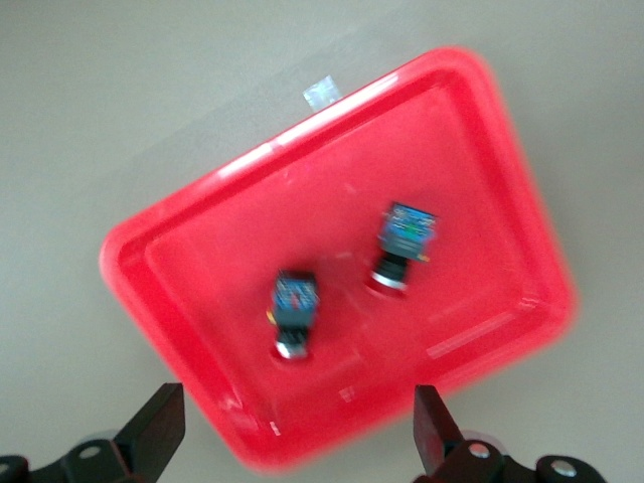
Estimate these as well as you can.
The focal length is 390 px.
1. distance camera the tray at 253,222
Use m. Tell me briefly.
Approximately 0.328 metres.
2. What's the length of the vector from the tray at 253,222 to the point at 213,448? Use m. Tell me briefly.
Just about 0.234 metres.
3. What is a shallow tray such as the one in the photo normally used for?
Holding or carrying small items
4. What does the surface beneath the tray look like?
It is a plain, pale grey surface.
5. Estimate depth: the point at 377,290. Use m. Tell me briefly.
Estimated at 0.334 metres.
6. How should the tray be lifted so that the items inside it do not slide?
It should be held by opposite rims, kept level and raised slowly.
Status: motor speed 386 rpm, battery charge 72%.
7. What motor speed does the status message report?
386 rpm
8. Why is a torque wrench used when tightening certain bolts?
It allows a bolt to be tightened to a specified torque, which helps to prevent overtightening or undertightening.
